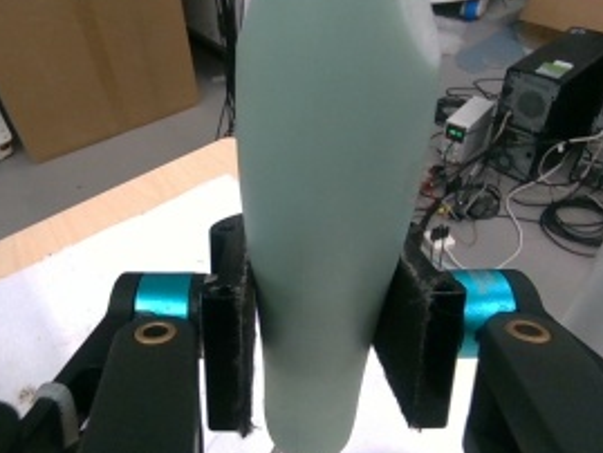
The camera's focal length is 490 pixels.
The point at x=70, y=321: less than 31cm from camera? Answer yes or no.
No
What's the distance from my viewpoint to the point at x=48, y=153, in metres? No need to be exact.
1.82m
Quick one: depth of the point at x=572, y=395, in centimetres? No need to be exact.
6cm
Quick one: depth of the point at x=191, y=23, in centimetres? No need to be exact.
229cm
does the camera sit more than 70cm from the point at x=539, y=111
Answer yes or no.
Yes
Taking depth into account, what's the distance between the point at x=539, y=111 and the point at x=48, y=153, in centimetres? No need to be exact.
171cm
